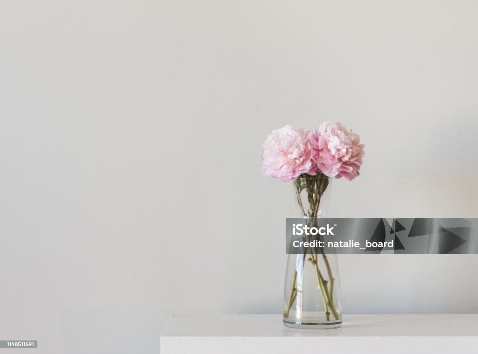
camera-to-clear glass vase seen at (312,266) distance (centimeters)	151
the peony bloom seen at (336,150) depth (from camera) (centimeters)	146
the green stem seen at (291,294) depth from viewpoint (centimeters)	151
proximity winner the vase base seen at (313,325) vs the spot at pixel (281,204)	vase base seen at (313,325)
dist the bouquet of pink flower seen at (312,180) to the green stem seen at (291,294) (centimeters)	23
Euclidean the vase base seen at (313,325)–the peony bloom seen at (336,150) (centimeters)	34
